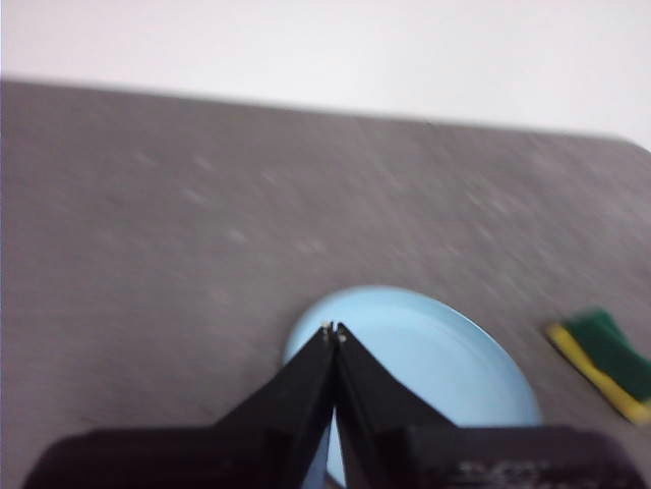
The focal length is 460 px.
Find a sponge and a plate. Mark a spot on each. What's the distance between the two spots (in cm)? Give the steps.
Sponge: at (588, 338), depth ~ 44.9 cm
Plate: at (430, 346), depth ~ 42.0 cm
Offset in the image plane ~ 15.8 cm
Depth offset = 44.9 - 42.0 = 2.9 cm
Straight-line distance = sqrt(offset in the image plane**2 + depth offset**2) = sqrt(15.8**2 + 2.9**2) = 16.1 cm
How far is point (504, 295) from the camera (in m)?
0.515
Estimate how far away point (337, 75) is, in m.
0.748
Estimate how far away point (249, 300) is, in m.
0.416
